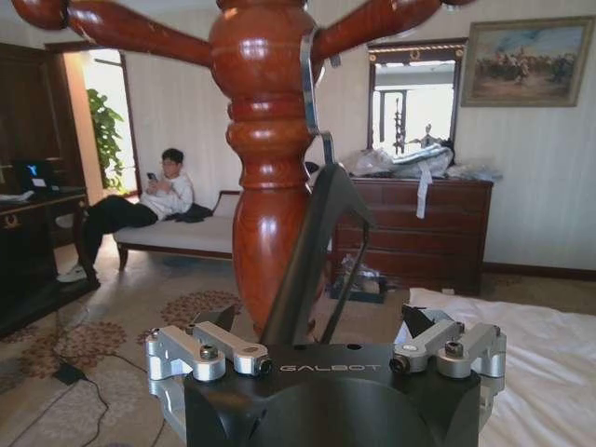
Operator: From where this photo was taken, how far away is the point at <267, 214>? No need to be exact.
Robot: Around 29 centimetres.
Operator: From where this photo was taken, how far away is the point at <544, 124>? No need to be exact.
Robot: Around 284 centimetres.
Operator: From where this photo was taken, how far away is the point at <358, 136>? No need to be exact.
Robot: Around 320 centimetres.
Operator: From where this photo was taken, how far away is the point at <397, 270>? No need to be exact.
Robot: Around 296 centimetres.
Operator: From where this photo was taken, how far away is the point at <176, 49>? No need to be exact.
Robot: Around 26 centimetres.
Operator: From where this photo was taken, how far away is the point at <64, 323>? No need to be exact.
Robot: Around 251 centimetres.
